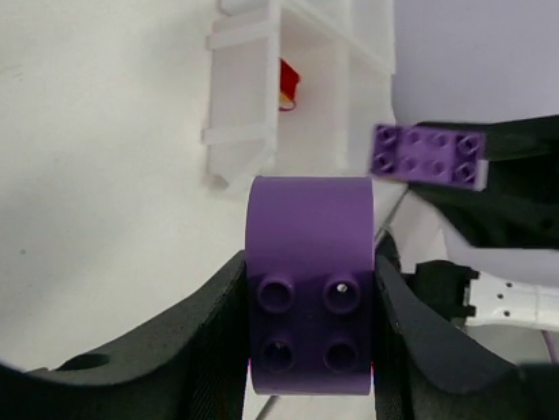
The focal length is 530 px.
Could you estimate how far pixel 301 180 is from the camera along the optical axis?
13.5 cm

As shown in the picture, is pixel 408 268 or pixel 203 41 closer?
pixel 203 41

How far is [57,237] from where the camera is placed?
1.231ft

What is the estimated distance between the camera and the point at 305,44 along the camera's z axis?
21.36 inches

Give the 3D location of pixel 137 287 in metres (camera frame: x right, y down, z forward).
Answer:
(-0.110, 0.061, 0.429)

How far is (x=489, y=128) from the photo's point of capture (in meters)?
0.300

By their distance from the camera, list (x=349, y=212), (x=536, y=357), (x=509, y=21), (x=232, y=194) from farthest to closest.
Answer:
(x=536, y=357) → (x=509, y=21) → (x=232, y=194) → (x=349, y=212)

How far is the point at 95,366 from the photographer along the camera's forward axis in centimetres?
7.4

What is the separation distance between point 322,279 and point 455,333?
0.138ft

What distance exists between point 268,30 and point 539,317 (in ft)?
1.453

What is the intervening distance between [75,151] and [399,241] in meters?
0.565

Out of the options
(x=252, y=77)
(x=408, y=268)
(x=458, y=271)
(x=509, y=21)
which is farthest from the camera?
(x=408, y=268)

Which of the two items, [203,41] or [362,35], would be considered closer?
[203,41]

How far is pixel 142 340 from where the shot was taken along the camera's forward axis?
8.8 cm

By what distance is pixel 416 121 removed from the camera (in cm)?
87.0

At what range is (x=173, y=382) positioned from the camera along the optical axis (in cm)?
7.4

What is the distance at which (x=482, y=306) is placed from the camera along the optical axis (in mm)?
616

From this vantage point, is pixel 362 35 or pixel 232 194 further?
pixel 362 35

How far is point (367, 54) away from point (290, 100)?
118 mm

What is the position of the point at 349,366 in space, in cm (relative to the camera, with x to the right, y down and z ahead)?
(1.7, 3.7, 12.7)

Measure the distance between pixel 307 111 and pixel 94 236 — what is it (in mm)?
255

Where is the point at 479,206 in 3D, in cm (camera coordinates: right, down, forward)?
(11.9, -0.2, 30.3)

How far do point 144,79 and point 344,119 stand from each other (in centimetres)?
20.7
